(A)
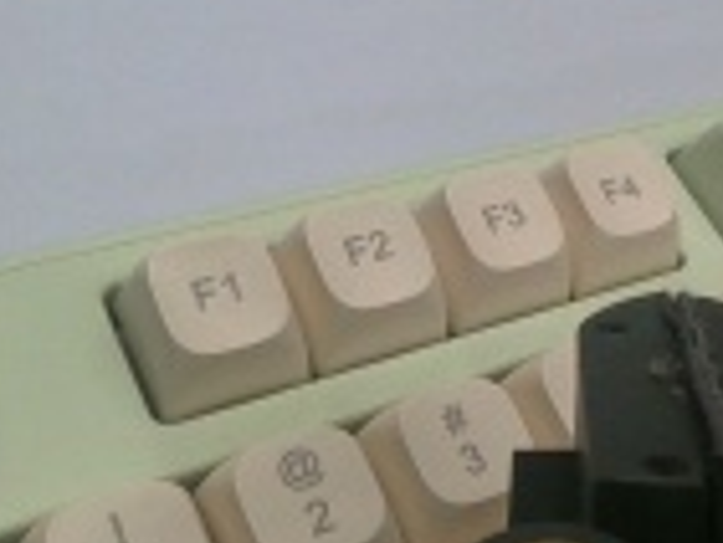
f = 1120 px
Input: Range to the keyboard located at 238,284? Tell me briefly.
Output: The camera is 5.2in from the keyboard located at 238,284.
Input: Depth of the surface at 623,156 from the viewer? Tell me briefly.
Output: Close to 6.0in.
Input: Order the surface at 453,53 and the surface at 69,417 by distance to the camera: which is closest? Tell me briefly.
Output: The surface at 69,417, by the look of it.
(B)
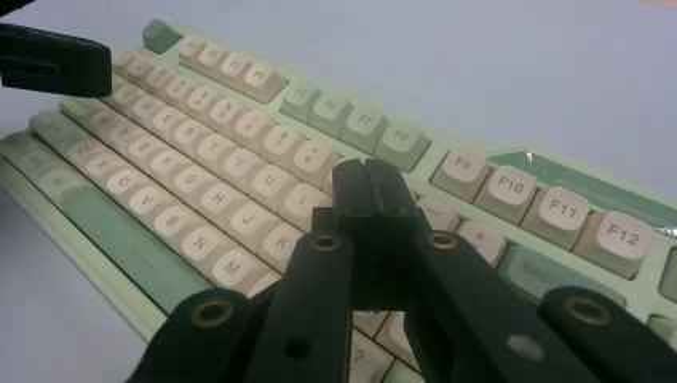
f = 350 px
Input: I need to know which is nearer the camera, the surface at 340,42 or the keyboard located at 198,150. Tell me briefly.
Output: The keyboard located at 198,150, I think.
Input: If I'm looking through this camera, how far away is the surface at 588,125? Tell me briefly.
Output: The surface at 588,125 sits about 7.5in away.
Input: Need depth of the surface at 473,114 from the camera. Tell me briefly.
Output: That's 8.0in.
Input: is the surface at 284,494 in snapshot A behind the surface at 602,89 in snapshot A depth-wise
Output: No.
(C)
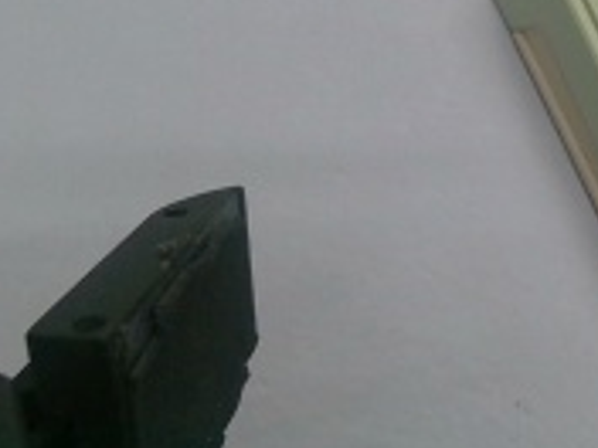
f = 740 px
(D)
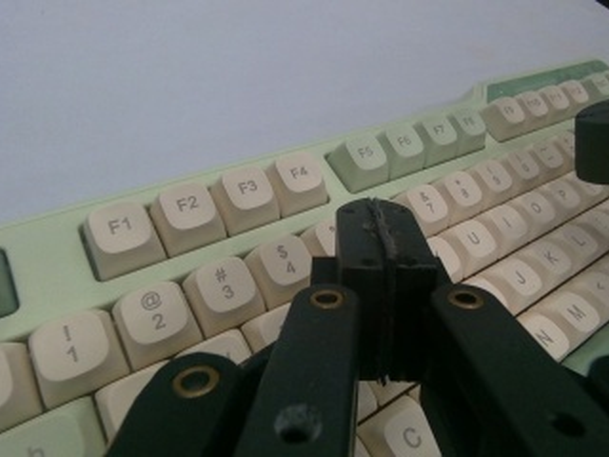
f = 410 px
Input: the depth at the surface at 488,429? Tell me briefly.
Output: Approximately 2.0in.
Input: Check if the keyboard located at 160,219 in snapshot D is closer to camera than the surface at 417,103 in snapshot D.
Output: Yes.
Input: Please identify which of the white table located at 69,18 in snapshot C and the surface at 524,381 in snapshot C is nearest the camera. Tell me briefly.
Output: It looks like the surface at 524,381 in snapshot C is nearer.
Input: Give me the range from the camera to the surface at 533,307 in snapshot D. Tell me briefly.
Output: 5.3in.
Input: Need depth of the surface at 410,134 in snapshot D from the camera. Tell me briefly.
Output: It's 6.3in away.
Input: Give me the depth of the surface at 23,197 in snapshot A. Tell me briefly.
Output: The depth is 7.5in.
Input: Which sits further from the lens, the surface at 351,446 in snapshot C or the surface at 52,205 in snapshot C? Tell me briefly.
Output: The surface at 52,205 in snapshot C sits farther back.
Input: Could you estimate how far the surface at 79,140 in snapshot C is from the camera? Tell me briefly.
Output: Its depth is about 7.0in.
